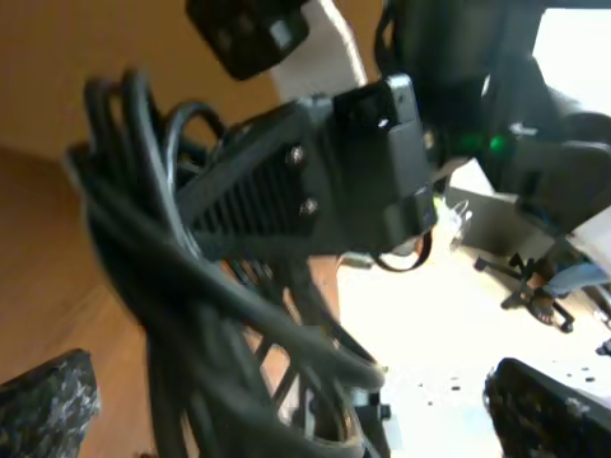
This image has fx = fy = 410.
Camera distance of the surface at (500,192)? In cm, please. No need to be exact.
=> Close to 23 centimetres.
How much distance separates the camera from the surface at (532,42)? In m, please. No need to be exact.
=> Roughly 0.21 metres.
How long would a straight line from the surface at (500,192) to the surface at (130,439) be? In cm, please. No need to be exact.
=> Straight line: 45 centimetres.
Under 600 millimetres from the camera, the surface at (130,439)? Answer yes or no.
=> Yes
